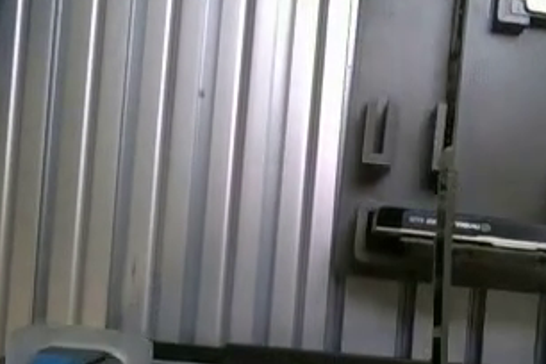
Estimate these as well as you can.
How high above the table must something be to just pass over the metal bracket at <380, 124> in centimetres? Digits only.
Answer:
2.9
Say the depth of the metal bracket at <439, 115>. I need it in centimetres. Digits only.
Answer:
37.8
